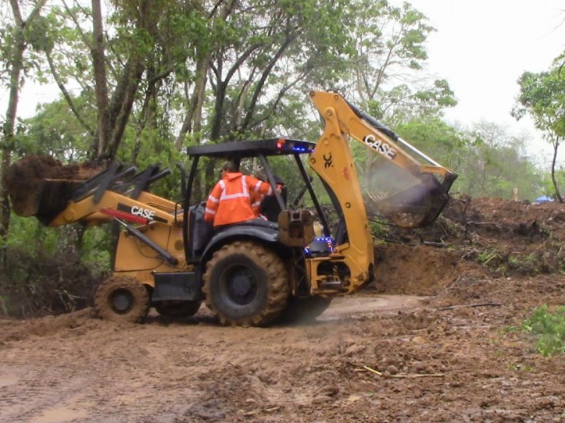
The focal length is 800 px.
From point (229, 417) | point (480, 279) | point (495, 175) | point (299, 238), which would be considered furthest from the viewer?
point (495, 175)

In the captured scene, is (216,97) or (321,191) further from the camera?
(216,97)

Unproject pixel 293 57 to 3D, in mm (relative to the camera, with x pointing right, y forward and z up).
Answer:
(323, 23711, 4557)

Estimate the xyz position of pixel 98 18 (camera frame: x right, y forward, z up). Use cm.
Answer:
(-307, 1343, 324)

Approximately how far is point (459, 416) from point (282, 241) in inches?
177

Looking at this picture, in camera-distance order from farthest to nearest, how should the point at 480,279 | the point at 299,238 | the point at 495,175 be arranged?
the point at 495,175, the point at 480,279, the point at 299,238

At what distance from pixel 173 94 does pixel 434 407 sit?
13.1 meters

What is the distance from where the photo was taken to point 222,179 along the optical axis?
10497 millimetres

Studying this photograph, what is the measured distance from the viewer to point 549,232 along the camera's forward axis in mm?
18475

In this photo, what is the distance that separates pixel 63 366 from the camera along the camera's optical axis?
7625 millimetres

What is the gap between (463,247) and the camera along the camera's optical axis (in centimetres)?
1647

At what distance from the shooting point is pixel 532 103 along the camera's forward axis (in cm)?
2918

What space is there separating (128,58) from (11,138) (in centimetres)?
261

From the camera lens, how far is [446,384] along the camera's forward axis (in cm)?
629

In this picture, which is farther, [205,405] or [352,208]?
[352,208]

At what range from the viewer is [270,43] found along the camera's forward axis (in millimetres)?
21787

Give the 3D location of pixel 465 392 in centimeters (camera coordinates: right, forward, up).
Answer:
(137, 602, -135)

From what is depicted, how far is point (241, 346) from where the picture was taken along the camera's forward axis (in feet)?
28.5

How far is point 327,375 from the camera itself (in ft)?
22.3

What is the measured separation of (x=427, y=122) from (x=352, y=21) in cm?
1462

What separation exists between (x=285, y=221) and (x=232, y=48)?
13.6m

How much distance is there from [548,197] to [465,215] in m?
19.9

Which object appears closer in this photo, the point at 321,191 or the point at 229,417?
the point at 229,417
